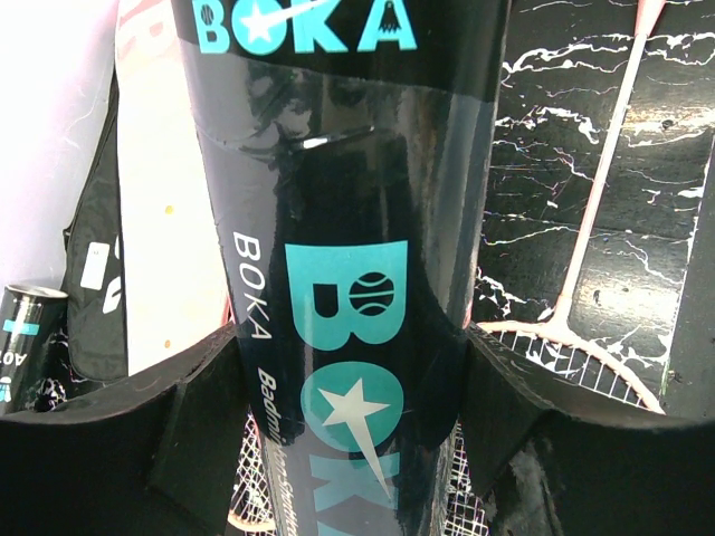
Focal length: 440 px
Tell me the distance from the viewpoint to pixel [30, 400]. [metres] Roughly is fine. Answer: Approx. 0.55 m.
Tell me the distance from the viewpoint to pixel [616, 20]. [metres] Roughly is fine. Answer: Approx. 0.33 m.
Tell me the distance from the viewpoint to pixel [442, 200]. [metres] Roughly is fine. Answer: Approx. 0.08 m.
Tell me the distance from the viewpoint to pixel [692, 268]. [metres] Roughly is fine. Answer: Approx. 0.28 m.
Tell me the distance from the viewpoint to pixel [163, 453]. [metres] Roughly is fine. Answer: Approx. 0.07 m.
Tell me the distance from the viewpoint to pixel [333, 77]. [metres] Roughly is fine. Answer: Approx. 0.07 m.
